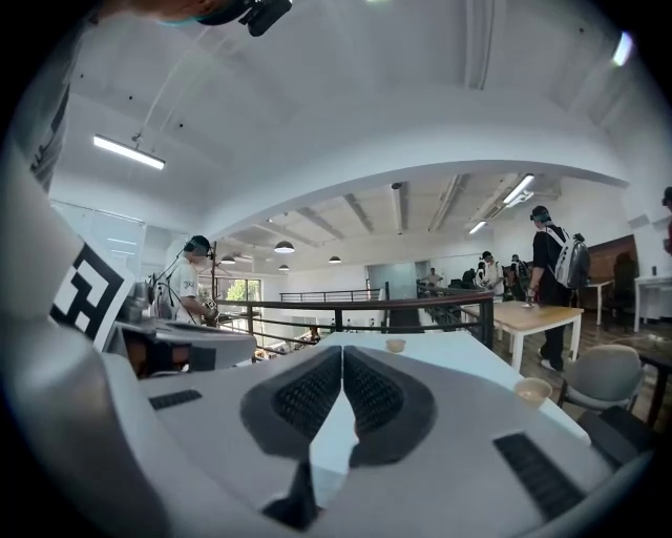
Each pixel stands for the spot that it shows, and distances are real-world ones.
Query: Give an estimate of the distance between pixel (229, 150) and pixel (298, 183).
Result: 2.09 m.
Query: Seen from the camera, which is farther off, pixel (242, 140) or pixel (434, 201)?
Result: Pixel (434, 201).
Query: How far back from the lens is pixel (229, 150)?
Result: 2.17 m.
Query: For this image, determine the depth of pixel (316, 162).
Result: 1.58 m.
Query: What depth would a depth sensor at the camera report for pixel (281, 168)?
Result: 1.80 m.
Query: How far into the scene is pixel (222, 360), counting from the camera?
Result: 0.10 m.
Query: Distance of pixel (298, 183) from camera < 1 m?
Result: No.
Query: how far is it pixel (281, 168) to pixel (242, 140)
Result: 1.36 m.
